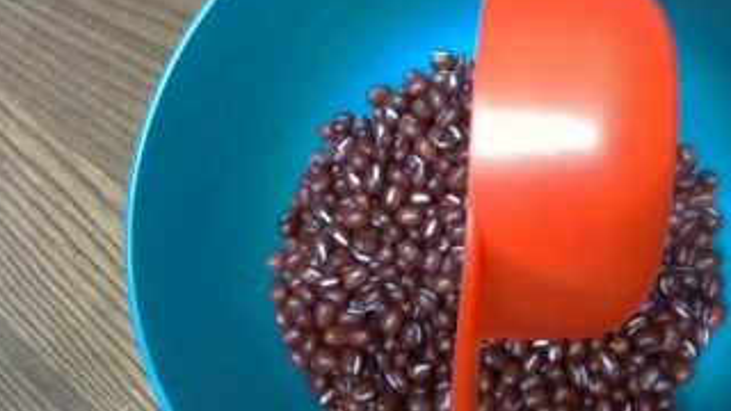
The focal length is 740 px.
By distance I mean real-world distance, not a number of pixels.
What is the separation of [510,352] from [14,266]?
224mm

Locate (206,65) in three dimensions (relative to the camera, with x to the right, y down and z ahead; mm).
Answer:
(-38, -34, 197)

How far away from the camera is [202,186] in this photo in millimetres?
205

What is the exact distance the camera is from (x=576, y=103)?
0.323ft

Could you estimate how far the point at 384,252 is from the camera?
0.688 feet

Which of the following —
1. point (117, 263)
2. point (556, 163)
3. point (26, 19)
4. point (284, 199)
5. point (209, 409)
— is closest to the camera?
point (556, 163)

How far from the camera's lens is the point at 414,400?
0.648ft

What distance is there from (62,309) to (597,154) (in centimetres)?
27.0

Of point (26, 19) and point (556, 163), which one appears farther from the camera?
point (26, 19)

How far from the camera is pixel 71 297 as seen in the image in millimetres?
316

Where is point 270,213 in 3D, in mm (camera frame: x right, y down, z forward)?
(-27, 3, 225)

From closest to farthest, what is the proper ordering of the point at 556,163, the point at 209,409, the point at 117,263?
the point at 556,163 → the point at 209,409 → the point at 117,263

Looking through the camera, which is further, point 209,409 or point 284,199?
point 284,199

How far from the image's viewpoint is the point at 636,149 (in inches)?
3.88

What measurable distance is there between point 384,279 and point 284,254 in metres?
0.03

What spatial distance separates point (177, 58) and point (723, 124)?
0.14 m

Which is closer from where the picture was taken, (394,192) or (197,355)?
(197,355)

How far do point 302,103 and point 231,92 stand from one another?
2.5 cm

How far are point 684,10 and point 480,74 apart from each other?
0.364 feet

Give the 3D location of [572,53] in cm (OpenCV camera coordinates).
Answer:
(2.8, -2.1, 10.1)

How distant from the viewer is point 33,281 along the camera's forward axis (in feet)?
1.06

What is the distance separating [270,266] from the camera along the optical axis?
221mm

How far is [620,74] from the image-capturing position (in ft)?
0.33
